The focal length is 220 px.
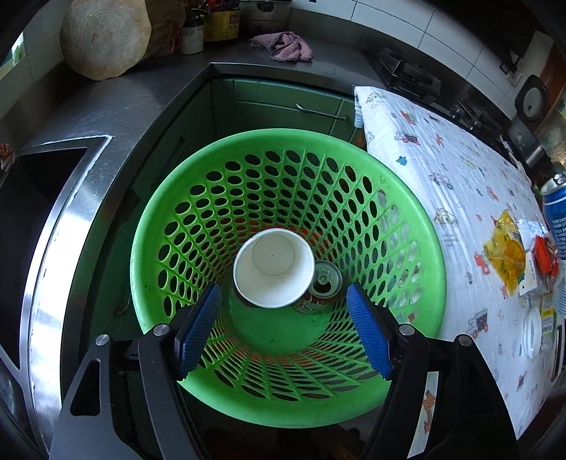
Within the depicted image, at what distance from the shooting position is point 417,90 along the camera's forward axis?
0.492 m

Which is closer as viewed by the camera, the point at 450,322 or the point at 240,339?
the point at 450,322

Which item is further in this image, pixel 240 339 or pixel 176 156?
pixel 176 156

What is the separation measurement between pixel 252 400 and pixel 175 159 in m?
0.385

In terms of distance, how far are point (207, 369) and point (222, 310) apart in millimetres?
221

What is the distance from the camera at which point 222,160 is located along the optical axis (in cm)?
20.2

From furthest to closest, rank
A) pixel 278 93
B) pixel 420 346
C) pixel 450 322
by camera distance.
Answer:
pixel 278 93
pixel 450 322
pixel 420 346

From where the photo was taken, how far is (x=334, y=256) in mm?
335

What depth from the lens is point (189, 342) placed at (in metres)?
0.070

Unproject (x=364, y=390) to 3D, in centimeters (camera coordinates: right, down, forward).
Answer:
(5.7, 11.3, 11.7)

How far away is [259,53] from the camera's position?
41.8 cm

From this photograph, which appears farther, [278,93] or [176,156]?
[278,93]

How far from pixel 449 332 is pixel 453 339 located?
0.011 m

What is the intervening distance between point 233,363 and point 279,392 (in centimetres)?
6.5

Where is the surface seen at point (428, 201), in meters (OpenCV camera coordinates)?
(0.177, -0.034, 0.224)

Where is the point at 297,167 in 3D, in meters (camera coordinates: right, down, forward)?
(0.016, -0.072, 0.247)

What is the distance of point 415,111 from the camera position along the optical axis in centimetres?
35.6

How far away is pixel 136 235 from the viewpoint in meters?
0.139

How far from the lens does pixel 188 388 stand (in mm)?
98

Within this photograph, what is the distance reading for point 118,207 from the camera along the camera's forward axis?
8.20 inches

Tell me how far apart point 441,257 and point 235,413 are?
0.210 m

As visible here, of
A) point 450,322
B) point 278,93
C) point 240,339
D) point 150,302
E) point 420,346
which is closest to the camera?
point 420,346

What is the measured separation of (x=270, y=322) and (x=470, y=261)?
1.033ft
